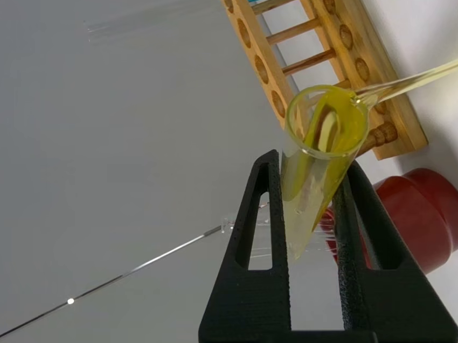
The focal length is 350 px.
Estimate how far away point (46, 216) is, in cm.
42.0
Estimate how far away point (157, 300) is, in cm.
43.5
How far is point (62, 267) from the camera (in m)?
0.420
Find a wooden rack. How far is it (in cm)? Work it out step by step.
Location: (355, 53)
Opposite edges: (249, 58), (362, 3)
Apparent span = √((362 - 249)² + (58 - 3)²) = 126 px
True span ≈ 9.4 cm
Distance = focal length × true span / apparent span = 350 × 9.4 / 126 = 26.1 cm
